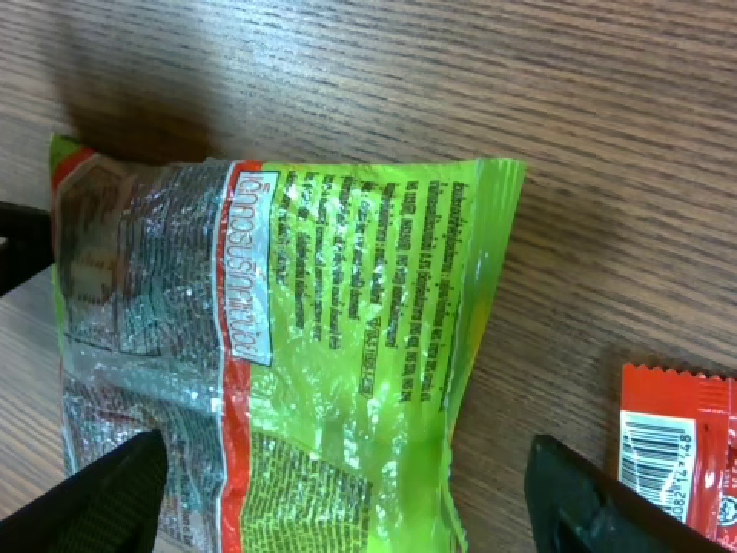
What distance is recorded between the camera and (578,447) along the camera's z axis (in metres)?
0.133

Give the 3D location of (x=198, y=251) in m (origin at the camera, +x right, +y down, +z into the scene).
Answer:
(-0.044, -0.007, 0.127)

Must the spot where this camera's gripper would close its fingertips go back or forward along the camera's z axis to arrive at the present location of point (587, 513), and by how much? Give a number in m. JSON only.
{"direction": "back", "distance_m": 0.022}

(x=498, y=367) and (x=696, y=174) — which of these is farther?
(x=498, y=367)

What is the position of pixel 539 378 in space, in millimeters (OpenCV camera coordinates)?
(45, 27, 133)

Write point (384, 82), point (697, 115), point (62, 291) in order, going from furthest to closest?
1. point (62, 291)
2. point (384, 82)
3. point (697, 115)

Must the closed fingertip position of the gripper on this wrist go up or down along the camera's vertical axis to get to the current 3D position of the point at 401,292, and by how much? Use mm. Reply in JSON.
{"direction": "up", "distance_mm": 31}

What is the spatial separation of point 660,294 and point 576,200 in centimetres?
2.9

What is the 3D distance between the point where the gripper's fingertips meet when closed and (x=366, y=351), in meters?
0.029

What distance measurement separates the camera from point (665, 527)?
6.2cm

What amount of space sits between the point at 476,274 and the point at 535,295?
0.026 m

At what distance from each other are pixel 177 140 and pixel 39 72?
0.216 feet

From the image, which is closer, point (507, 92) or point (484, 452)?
point (507, 92)

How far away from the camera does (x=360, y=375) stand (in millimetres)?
120

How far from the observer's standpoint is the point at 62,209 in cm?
15.6

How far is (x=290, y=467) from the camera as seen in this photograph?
0.438 feet

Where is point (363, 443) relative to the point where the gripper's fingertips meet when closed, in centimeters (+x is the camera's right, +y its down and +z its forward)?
(0.3, 0.7, 2.9)

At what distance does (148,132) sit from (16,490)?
0.193m

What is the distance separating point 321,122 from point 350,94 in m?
0.011

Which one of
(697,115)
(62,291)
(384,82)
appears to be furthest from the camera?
(62,291)

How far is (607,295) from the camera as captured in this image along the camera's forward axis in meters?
0.123

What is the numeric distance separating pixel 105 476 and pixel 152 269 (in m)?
0.075

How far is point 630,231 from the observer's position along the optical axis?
119 mm

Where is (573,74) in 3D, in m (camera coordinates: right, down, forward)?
(0.047, -0.046, 0.116)

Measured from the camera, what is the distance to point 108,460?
76mm

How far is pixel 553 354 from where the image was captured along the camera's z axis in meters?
0.130
